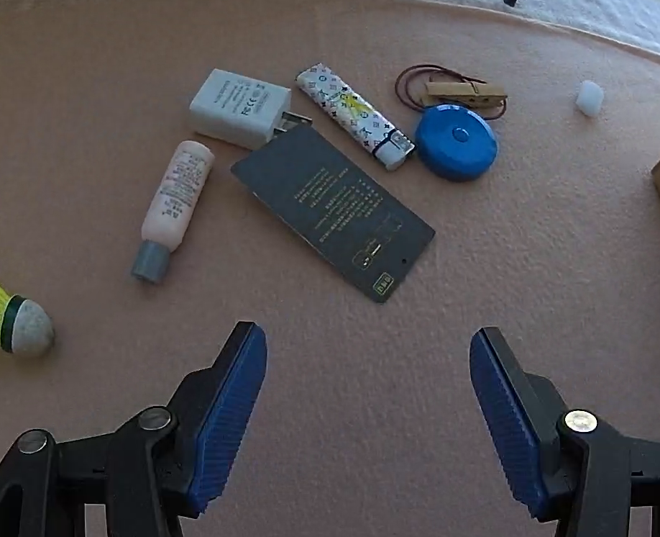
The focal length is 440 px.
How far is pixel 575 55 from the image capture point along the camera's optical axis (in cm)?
31.7

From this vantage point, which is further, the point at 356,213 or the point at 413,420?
the point at 356,213

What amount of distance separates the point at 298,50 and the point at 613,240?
24.5 cm

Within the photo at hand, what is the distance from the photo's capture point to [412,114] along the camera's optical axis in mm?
258

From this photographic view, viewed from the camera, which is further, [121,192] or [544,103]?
[544,103]

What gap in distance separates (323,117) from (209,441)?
20.8 centimetres

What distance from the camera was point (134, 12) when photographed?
262 millimetres

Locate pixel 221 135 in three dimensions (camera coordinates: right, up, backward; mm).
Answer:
(-59, 69, -223)

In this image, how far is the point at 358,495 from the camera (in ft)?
0.582

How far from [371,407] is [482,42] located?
28.0 centimetres

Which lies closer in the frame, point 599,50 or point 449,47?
point 449,47

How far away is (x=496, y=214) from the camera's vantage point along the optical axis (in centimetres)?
24.0

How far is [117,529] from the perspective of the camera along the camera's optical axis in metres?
0.053

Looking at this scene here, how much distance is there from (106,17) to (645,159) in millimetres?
435

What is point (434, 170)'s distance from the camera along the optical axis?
9.51 inches

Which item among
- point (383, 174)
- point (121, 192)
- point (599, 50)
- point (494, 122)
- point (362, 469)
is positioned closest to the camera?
point (362, 469)

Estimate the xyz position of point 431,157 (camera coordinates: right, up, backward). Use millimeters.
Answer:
(56, 61, -236)

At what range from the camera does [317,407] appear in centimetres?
19.0

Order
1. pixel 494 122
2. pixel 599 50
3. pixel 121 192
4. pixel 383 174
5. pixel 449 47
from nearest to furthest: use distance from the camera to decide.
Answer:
pixel 121 192 < pixel 383 174 < pixel 494 122 < pixel 449 47 < pixel 599 50

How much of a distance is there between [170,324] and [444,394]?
131mm

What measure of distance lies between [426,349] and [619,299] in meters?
0.135

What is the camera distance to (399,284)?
0.216m

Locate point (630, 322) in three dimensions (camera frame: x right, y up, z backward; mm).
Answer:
(184, -39, -227)
